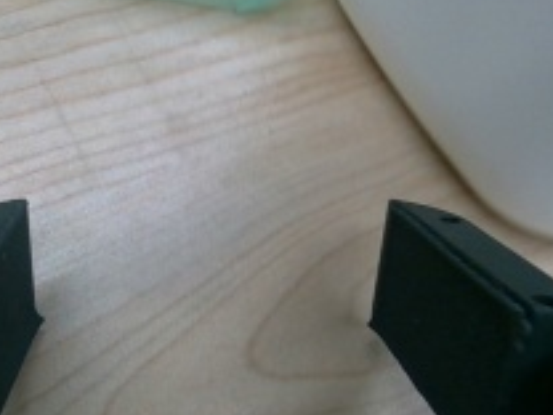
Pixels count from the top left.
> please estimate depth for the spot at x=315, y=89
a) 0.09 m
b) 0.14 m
b
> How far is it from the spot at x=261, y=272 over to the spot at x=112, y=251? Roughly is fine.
0.03 m
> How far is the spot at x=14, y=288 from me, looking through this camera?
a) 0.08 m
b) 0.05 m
a
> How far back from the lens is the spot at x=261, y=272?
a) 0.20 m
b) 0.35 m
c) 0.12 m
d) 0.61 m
c
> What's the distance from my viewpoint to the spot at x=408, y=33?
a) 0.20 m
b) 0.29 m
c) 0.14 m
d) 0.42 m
c
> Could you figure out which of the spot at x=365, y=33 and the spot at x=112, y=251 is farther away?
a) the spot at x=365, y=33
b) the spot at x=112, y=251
a
